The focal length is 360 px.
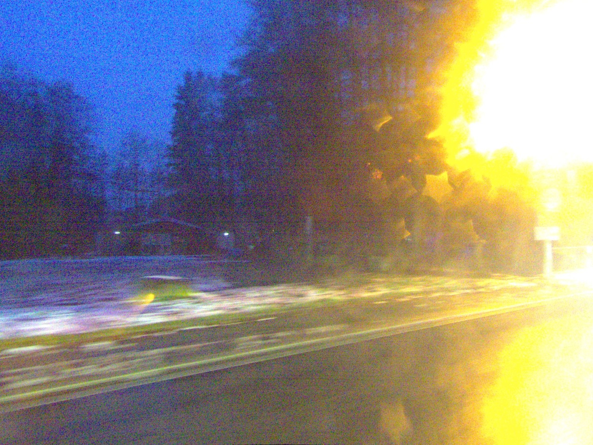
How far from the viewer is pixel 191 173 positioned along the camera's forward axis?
45350 millimetres

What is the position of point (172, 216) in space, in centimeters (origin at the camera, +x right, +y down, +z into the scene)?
(-1334, -65, 3871)

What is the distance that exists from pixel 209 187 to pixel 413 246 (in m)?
34.2

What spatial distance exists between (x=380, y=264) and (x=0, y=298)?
40.2ft

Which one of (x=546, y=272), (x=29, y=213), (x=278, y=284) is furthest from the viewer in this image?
(x=29, y=213)

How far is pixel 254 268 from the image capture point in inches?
600

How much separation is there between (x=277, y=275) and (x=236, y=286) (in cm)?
279

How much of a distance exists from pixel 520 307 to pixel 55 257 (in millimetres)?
28459

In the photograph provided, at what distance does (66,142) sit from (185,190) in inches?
522

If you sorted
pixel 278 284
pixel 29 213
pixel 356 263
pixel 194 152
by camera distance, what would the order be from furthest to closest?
pixel 194 152 → pixel 29 213 → pixel 356 263 → pixel 278 284

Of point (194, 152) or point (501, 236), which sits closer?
point (501, 236)

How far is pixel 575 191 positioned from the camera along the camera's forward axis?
21.0m

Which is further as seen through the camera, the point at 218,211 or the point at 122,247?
the point at 218,211

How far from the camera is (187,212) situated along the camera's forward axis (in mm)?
45788

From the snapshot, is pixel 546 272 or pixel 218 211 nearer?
pixel 546 272

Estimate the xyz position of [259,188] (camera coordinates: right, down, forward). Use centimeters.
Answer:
(-281, -243, 2750)

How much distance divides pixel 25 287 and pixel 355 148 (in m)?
10.4

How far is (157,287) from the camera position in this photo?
719 centimetres

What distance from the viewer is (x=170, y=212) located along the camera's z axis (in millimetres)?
38533

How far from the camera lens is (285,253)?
26.2 meters

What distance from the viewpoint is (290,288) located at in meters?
8.44

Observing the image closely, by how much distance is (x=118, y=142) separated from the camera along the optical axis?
4621 cm

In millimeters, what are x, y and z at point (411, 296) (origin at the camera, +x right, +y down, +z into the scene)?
(2516, 1563, 8123)
